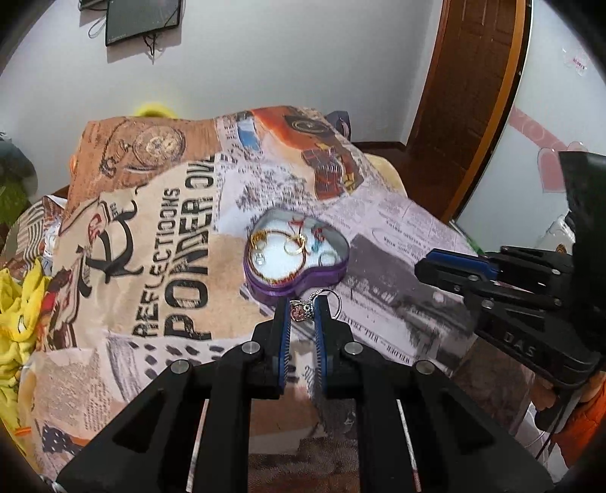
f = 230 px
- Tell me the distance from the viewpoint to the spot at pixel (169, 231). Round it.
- About 24 cm.
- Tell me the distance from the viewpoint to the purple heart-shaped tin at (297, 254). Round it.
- About 22 cm.
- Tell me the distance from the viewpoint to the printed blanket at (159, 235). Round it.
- About 23 cm.
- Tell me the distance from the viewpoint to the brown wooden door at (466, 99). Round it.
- About 119 cm.
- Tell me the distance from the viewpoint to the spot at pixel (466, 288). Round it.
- About 11 cm.
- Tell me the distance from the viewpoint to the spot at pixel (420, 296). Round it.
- About 21 cm.
